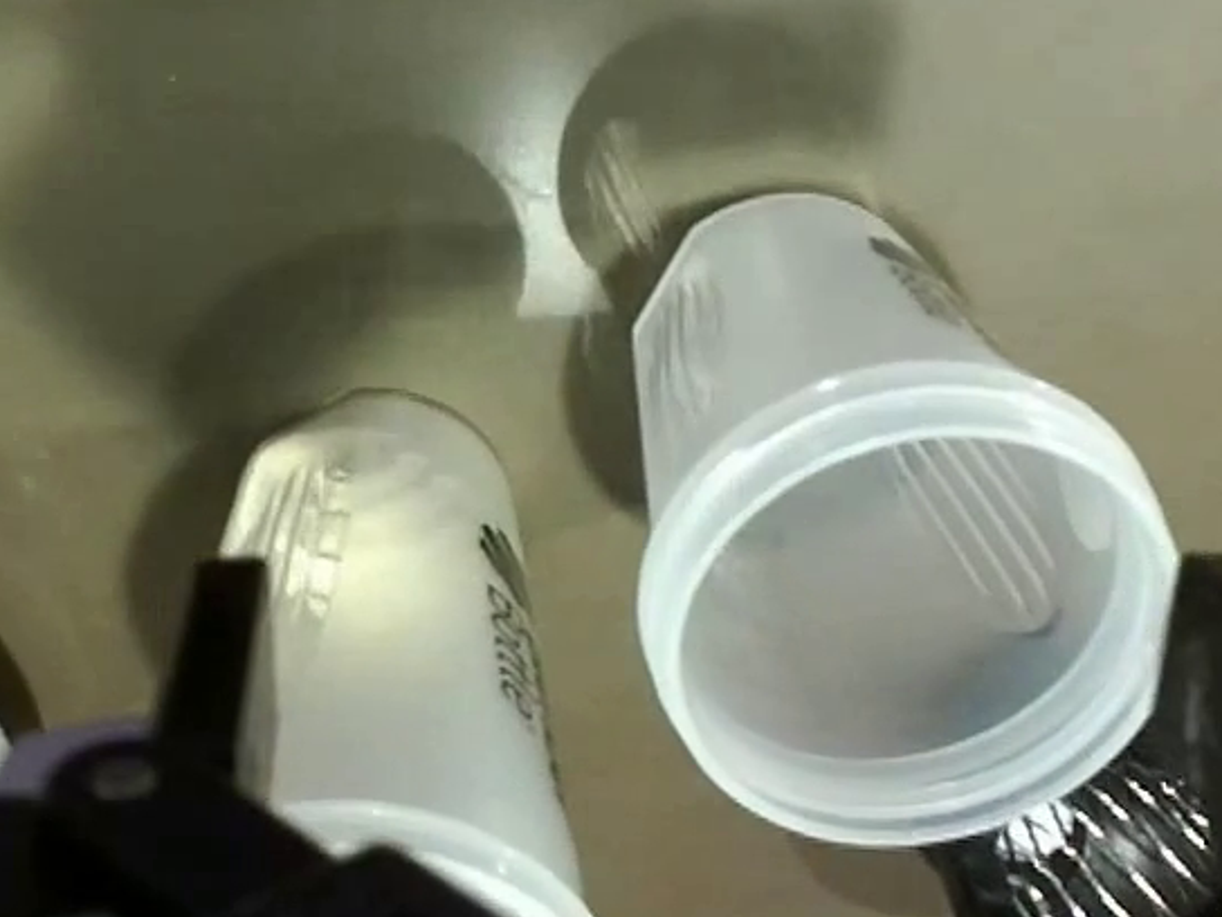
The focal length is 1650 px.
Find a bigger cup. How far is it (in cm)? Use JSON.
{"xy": [913, 551], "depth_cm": 35.8}
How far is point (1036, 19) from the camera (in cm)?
36.2
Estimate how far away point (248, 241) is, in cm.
38.7
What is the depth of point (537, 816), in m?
0.277
